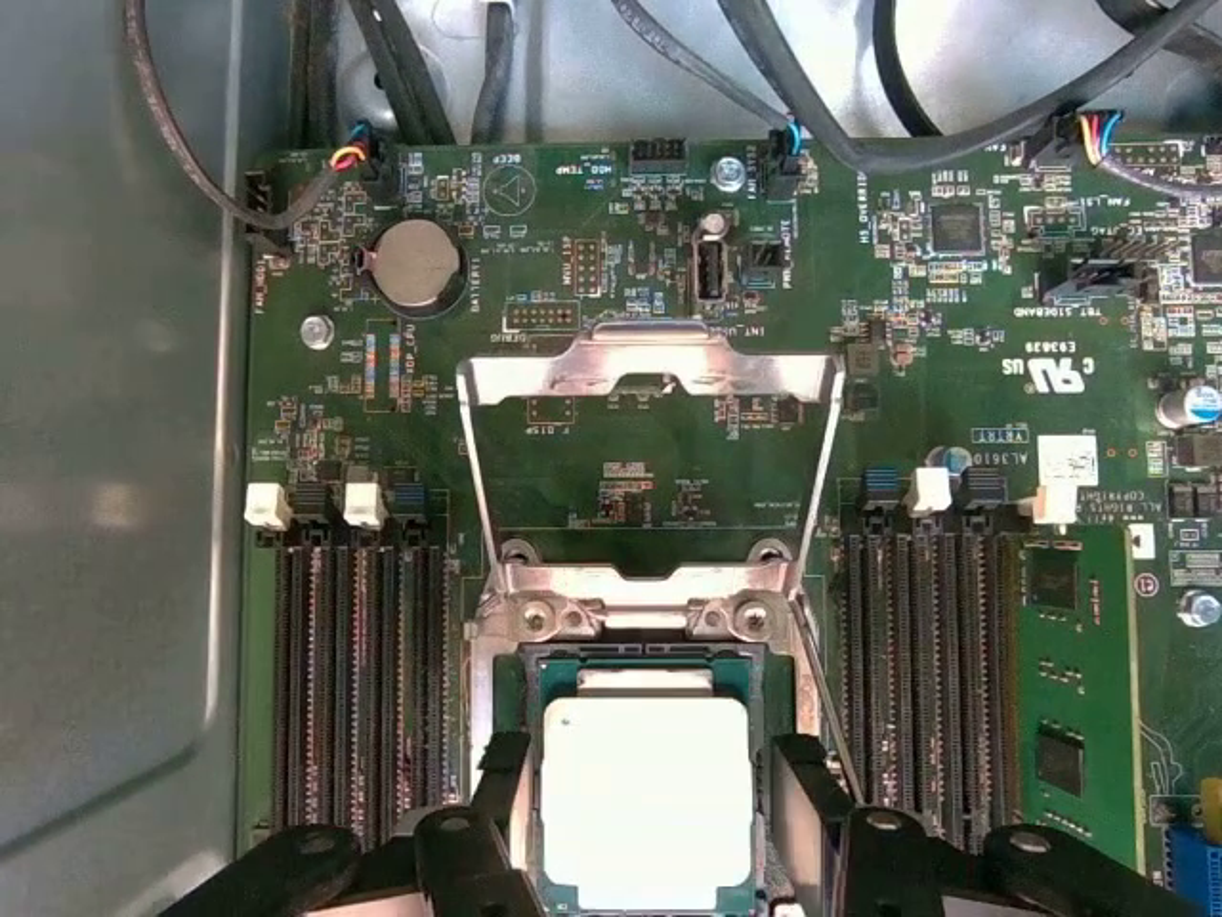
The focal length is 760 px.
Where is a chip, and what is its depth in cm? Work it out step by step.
Pixel: (957, 224)
Opposite edges: (930, 228), (984, 228)
Apparent span = 984 - 930 = 54 px
Real span ≈ 1.2 cm
Distance = focal length * real span / apparent span = 760 * 1.2 / 54 = 16.9 cm
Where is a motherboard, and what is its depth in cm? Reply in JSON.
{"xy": [1012, 553], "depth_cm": 15.7}
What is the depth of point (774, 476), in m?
0.17
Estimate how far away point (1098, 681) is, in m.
0.14
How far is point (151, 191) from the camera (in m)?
0.14
